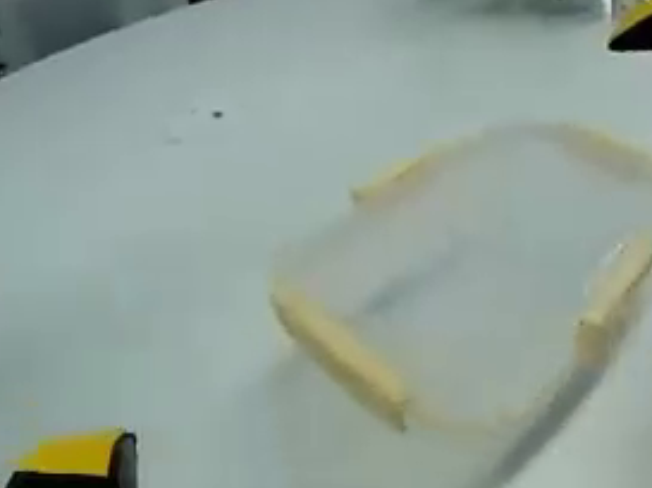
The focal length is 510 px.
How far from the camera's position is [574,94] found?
43.2 centimetres

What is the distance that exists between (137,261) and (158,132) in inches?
7.85

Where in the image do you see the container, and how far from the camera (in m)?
(471, 269), 0.275 m

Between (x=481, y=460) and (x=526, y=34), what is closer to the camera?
(x=481, y=460)

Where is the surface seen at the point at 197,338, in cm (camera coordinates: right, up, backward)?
(-7.2, -5.1, -26.7)

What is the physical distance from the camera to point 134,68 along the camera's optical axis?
67.6cm

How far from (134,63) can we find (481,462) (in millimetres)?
716

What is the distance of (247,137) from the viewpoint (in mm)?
440

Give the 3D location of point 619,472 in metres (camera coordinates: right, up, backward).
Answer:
(0.114, -0.098, -0.168)

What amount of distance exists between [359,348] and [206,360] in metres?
0.124

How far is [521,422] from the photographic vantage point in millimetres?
198

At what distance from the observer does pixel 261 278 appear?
29.7 centimetres

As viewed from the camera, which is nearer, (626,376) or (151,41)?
(626,376)

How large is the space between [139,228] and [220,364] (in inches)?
5.90

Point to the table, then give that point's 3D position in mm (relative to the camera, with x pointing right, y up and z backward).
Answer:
[77,221], at (-204, 14, -377)

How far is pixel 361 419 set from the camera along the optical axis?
215 mm

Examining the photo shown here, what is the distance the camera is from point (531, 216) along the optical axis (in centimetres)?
29.9

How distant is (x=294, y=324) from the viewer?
17.8cm

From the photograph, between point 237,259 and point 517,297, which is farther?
point 237,259
